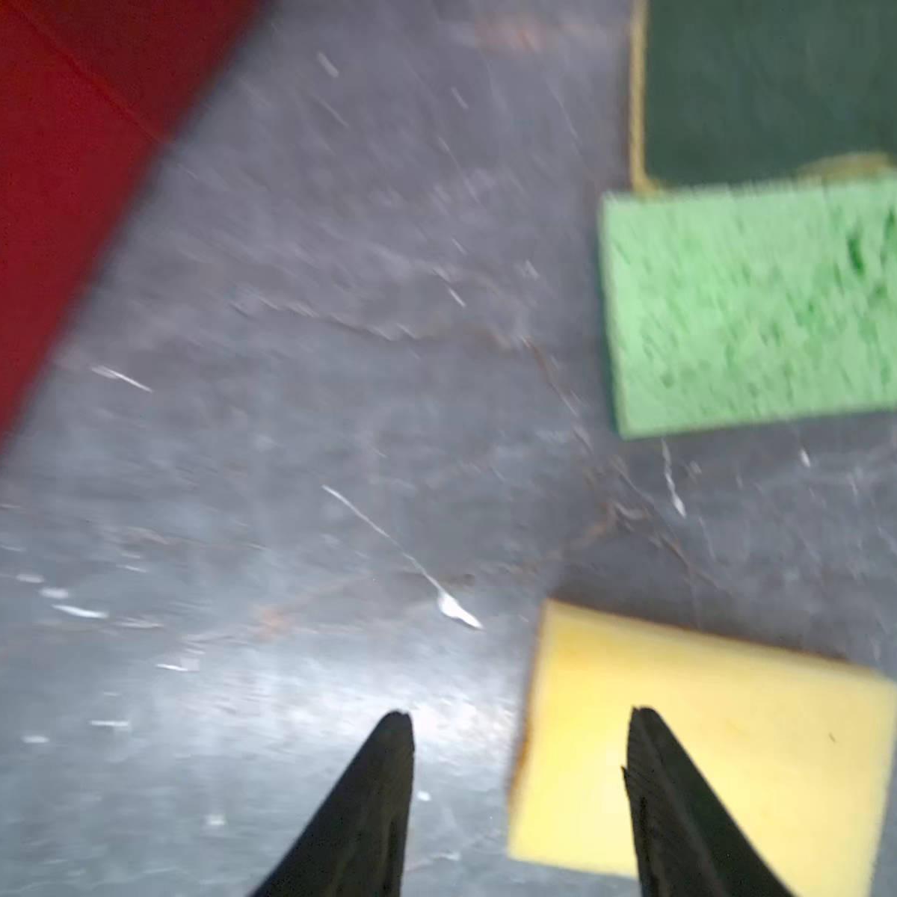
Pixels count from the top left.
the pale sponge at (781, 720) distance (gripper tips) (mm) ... 104
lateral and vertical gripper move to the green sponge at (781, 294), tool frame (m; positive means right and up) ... 0.083, 0.056
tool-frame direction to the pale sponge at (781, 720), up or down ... down
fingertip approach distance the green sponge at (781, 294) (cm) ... 10.4
